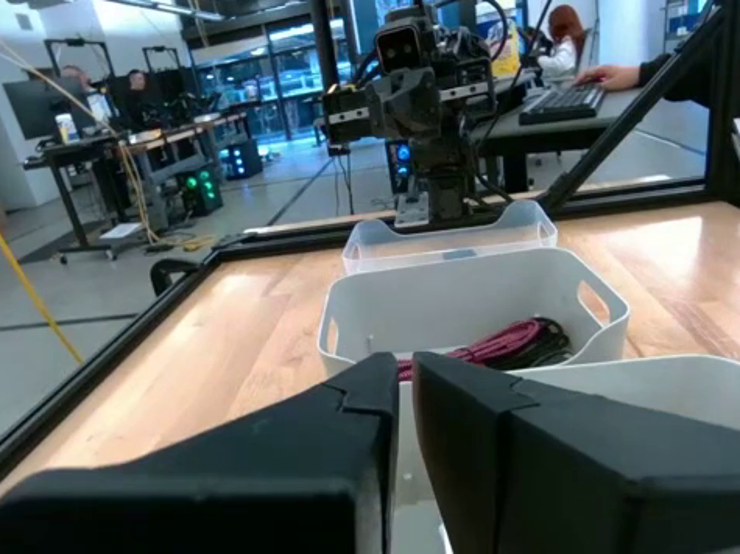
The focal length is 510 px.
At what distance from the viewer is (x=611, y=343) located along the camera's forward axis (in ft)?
1.009

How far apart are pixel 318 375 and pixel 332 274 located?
0.241 m

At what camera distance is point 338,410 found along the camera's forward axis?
0.214 feet

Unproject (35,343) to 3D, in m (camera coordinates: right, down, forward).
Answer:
(-1.718, 0.339, 2.498)

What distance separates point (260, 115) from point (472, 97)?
14.501ft

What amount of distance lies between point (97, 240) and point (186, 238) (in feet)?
2.434

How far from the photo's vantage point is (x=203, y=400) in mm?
440

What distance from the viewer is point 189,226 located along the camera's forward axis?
4.045 metres

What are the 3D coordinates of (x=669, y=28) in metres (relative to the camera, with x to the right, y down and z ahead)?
(1.956, -1.629, 3.369)

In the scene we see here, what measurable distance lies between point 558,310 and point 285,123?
4.533m

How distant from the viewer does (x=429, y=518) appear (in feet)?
0.930

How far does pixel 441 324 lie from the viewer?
441mm

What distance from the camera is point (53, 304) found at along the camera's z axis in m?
3.036

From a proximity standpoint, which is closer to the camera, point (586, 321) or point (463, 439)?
point (463, 439)

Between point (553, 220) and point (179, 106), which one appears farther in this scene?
point (179, 106)

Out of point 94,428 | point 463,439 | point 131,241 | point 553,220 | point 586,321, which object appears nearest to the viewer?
point 463,439

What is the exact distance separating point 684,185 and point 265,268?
0.605 m

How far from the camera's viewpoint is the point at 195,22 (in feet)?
14.811

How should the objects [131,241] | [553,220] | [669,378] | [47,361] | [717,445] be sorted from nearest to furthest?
[717,445] → [669,378] → [553,220] → [47,361] → [131,241]

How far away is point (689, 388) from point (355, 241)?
353 millimetres

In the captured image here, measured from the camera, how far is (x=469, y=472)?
0.247ft

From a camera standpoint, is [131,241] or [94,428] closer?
[94,428]

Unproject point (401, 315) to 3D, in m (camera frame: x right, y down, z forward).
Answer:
(0.026, 0.033, 0.437)
